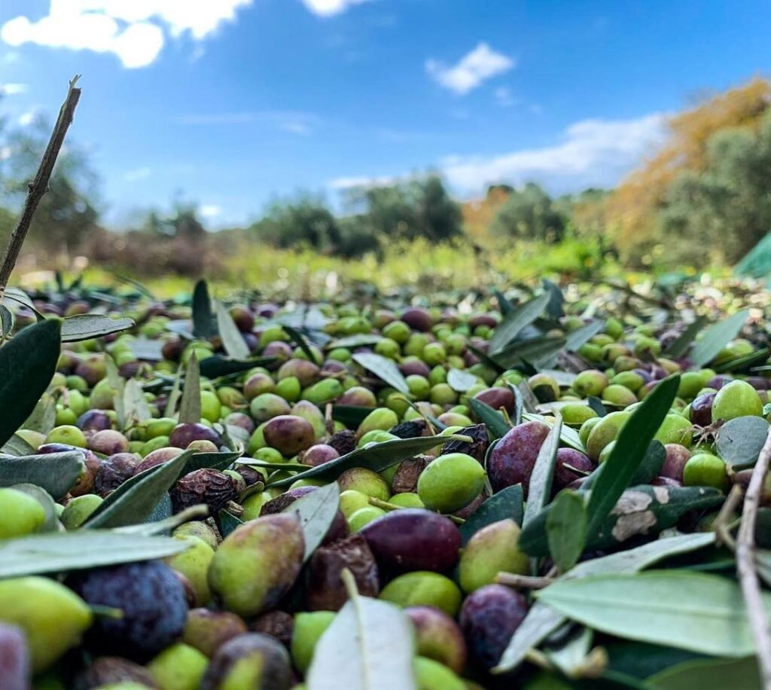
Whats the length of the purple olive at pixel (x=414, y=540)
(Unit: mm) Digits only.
19

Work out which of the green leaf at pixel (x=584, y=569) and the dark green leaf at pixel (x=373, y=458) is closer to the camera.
green leaf

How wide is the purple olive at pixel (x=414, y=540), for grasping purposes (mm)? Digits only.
12

